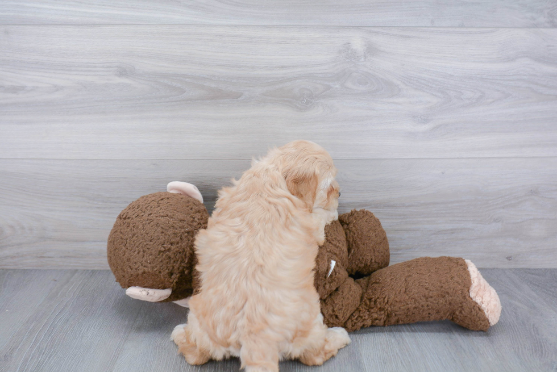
From where this photo was taken, how far away is the brown plush toy at <337, 267> in mm? A rough figure will do. Answer in JSON. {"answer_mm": 708}
Please work out how wide the brown plush toy at <337, 267> is. (Unit: mm) A rough figure will do. Answer in JSON. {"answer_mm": 149}
How long is the brown plush toy at <337, 267> from one end to the other in mm? A rough figure will do. Answer in JSON. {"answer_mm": 540}
